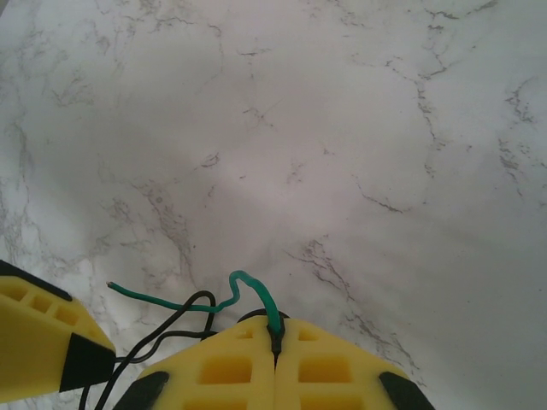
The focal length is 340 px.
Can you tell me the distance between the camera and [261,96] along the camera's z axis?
0.19m

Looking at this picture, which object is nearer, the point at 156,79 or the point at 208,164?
the point at 208,164

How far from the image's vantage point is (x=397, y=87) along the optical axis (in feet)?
0.51

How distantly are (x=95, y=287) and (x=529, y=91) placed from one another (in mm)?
259

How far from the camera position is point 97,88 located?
28.4 centimetres

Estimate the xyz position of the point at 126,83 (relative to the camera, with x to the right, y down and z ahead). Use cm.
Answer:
(-11.5, -9.8, 26.4)

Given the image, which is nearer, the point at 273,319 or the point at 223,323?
the point at 273,319

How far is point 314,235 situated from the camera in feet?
0.52

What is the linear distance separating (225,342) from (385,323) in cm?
8.3

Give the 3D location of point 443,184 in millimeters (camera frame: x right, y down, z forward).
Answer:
(69, -9, 137)

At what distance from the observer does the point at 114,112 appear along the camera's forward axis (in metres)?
0.26

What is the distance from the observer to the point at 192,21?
0.24 meters

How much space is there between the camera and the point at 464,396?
117mm

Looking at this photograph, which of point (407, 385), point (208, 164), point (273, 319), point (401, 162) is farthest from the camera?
point (208, 164)

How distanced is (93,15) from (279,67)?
9.35 inches

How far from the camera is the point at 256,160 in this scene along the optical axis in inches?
7.29

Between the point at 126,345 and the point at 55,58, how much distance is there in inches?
11.81
